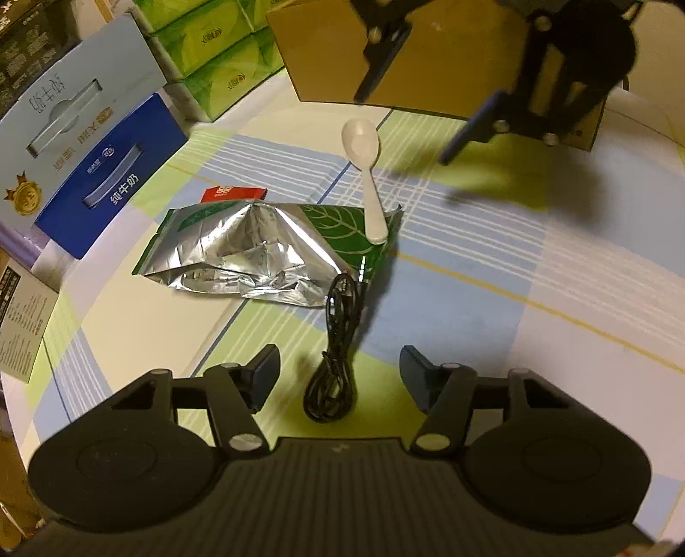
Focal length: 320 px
Query: Let me know the depth of pixel (608, 335). Report lengths in centimeters.
Result: 14.5
Query: distance camera pixel (232, 26)
Report lengths in centimeters.
Result: 32.9
Query: Is pixel (472, 180) less than 18 centimetres away from where the picture was taken? True or false?
Result: False
Query: Which sits further from the lens, pixel (114, 246) or pixel (384, 37)?
Result: pixel (114, 246)
